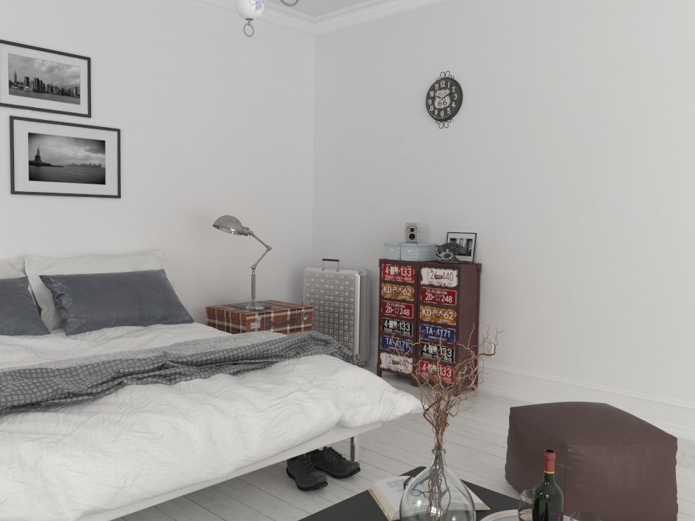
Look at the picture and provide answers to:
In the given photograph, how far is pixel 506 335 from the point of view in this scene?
4453mm

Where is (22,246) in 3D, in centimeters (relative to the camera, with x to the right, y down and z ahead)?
(-207, -9, 399)

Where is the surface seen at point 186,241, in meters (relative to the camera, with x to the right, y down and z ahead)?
(-1.25, -0.15, 4.85)

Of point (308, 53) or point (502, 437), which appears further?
point (308, 53)

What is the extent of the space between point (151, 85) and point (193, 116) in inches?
15.5

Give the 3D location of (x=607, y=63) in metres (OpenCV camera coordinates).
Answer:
(1.62, -1.22, 3.90)

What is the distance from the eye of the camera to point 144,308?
12.7ft

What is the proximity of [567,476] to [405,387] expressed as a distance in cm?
219

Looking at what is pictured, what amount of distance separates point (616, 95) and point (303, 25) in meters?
2.86

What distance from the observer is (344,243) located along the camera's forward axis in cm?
553

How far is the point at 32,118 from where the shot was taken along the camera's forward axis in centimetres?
398

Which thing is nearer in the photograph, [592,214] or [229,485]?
[229,485]

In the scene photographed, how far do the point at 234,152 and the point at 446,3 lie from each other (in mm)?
2019

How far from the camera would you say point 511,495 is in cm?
284

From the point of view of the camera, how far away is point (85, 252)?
4285 mm

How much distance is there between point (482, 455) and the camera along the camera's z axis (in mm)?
3319

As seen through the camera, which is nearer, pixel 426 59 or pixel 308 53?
pixel 426 59

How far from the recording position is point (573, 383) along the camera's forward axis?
4112 mm

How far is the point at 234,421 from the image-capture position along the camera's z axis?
95.4 inches

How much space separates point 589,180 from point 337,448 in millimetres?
2296

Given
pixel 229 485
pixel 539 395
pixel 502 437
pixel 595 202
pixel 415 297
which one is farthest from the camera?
pixel 415 297

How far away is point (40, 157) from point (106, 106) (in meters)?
0.59

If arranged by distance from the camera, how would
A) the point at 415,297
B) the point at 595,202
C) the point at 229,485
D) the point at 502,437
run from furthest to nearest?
the point at 415,297
the point at 595,202
the point at 502,437
the point at 229,485
